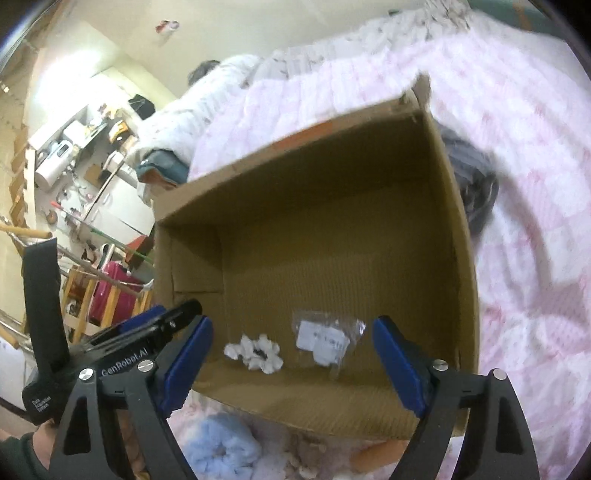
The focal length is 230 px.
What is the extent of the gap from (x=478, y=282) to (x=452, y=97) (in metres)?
0.336

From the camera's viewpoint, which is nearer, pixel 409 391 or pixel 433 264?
pixel 409 391

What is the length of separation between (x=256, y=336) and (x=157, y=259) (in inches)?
5.80

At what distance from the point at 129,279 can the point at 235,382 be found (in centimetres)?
190.6

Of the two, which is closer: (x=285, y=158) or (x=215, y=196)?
(x=285, y=158)

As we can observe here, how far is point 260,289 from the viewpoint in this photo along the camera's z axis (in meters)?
0.267

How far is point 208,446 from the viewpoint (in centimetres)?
16.0

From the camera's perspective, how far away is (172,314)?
152 millimetres

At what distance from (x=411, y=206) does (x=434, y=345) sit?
0.405 ft

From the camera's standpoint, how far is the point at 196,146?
0.555 metres

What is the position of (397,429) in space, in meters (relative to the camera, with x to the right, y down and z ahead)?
(0.060, 0.108, 0.090)

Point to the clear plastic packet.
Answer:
[326,340]

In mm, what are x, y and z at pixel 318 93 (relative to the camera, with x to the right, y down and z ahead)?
(62, -404, 541)

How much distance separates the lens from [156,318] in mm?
140

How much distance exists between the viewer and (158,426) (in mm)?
38

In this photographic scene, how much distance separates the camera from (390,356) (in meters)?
0.082

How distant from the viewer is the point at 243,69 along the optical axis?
34.15 inches
